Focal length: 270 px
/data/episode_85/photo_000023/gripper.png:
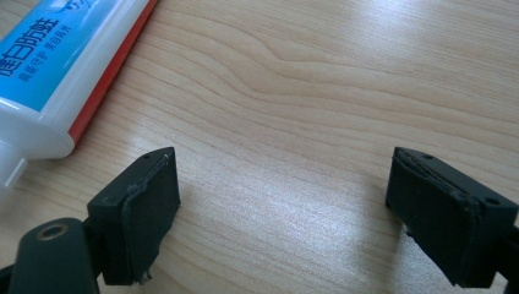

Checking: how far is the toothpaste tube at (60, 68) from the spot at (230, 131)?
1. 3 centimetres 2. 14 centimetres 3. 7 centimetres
3. 7 centimetres
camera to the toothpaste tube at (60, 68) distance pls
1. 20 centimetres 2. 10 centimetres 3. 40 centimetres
2. 10 centimetres
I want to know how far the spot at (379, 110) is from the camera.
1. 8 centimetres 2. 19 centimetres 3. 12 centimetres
3. 12 centimetres
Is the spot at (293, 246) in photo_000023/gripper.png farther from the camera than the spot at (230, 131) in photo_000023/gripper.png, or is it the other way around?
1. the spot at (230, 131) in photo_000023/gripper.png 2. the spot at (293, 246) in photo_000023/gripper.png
1. the spot at (230, 131) in photo_000023/gripper.png
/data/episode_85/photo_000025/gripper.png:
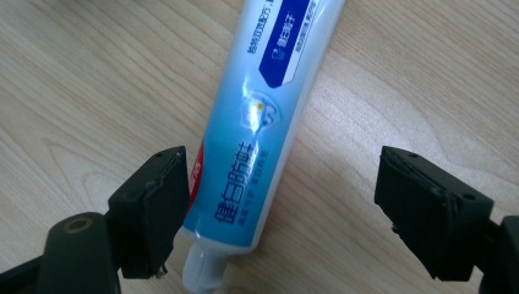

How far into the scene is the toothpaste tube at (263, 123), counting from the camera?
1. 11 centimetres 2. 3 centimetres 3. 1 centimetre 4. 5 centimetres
1. 11 centimetres
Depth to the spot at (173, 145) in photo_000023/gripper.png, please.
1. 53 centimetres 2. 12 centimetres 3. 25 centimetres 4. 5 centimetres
2. 12 centimetres
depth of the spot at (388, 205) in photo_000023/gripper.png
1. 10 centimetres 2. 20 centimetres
1. 10 centimetres
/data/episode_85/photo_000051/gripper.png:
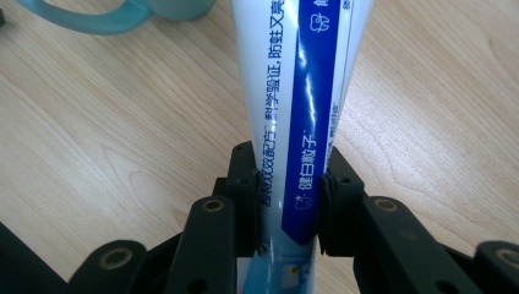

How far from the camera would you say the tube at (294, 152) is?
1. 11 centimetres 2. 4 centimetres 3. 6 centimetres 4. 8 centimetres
4. 8 centimetres
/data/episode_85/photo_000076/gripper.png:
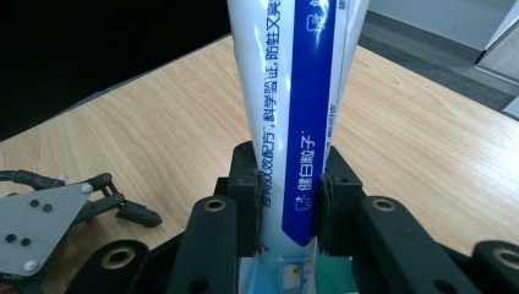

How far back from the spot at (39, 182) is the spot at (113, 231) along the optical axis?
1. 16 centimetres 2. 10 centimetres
2. 10 centimetres
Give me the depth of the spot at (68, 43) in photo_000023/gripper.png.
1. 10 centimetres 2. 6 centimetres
1. 10 centimetres
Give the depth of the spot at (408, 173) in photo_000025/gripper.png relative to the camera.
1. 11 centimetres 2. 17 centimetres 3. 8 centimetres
3. 8 centimetres
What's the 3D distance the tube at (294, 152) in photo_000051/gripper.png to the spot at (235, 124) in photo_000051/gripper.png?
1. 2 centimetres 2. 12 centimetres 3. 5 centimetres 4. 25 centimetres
2. 12 centimetres
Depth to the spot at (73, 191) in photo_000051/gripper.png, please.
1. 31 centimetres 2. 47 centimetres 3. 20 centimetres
3. 20 centimetres
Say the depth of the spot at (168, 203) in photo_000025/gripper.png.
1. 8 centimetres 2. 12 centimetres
1. 8 centimetres
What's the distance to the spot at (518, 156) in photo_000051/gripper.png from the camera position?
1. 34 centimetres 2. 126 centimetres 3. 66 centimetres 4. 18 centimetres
4. 18 centimetres
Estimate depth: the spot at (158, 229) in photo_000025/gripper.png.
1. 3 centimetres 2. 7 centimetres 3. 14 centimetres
2. 7 centimetres
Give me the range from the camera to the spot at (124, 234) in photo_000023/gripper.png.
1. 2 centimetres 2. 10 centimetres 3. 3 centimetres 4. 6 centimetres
4. 6 centimetres
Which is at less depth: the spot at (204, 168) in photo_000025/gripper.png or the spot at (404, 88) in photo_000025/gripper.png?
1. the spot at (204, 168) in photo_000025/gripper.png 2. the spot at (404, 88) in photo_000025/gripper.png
1. the spot at (204, 168) in photo_000025/gripper.png
